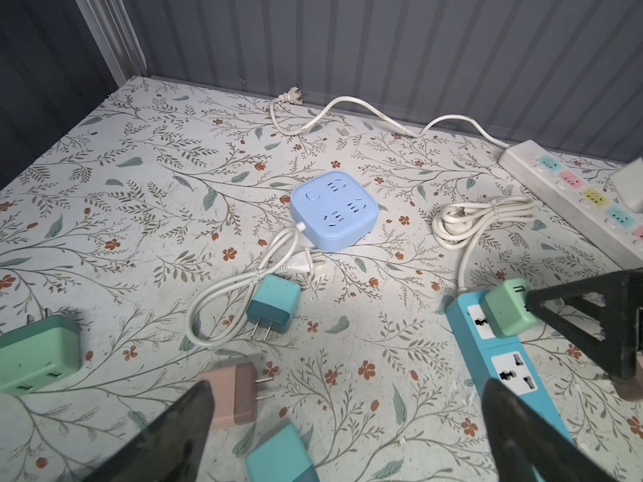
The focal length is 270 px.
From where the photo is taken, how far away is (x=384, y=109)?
55.4 centimetres

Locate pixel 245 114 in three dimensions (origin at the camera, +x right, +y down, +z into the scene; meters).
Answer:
(-0.131, -0.210, 0.496)

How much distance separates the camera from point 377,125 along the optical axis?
0.510m

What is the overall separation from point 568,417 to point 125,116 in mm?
695

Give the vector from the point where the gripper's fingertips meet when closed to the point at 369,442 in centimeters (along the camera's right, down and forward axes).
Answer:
(3.4, 11.3, 13.9)

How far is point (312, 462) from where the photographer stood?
8.87 inches

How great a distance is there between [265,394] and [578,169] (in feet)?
2.136

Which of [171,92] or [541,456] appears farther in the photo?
[171,92]

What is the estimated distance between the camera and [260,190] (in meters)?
0.395

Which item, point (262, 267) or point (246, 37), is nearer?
point (262, 267)

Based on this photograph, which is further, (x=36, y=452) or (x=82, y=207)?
(x=82, y=207)

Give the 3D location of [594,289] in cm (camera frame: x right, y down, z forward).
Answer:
(19.7, 3.3, 17.6)

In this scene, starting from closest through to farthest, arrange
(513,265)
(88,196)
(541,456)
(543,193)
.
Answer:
(541,456)
(513,265)
(88,196)
(543,193)

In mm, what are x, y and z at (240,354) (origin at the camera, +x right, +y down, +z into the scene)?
(-77, 103, 271)

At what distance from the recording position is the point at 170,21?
508 mm

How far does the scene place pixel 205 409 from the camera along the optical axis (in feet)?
0.310

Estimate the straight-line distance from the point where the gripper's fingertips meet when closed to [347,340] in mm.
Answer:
195

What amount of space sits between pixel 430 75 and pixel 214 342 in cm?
53.6

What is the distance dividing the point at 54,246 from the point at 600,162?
89.1 centimetres

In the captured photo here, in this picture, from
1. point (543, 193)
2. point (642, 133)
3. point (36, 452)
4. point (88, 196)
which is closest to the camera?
point (36, 452)

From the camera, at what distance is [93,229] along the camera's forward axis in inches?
13.49

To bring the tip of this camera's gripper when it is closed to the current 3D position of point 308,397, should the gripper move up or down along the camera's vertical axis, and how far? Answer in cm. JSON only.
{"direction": "down", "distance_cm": 8.4}

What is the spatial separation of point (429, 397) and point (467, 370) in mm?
52

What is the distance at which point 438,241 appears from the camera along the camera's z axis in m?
0.356

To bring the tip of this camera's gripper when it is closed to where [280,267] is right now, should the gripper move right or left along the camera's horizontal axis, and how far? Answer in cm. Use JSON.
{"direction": "left", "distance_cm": 5.2}

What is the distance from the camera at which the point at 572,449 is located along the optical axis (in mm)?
58

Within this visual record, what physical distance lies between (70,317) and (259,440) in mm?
214
